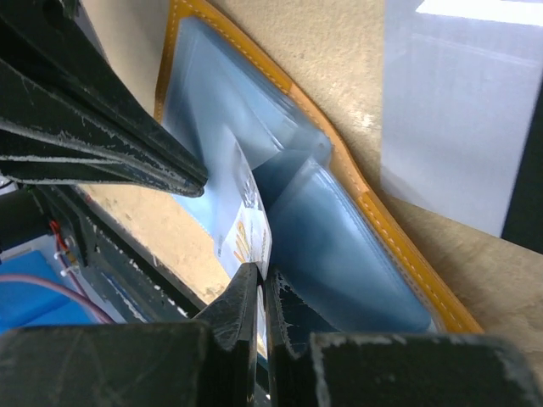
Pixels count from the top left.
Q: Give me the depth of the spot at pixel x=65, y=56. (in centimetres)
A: 11.0 cm
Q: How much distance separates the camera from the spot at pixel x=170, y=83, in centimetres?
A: 15.0 cm
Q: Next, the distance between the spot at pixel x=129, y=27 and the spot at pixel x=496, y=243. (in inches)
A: 7.1 in
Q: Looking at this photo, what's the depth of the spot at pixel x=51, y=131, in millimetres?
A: 109 mm
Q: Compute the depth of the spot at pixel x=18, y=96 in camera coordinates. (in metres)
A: 0.101 m
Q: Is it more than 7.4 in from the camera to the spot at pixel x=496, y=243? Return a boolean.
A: false
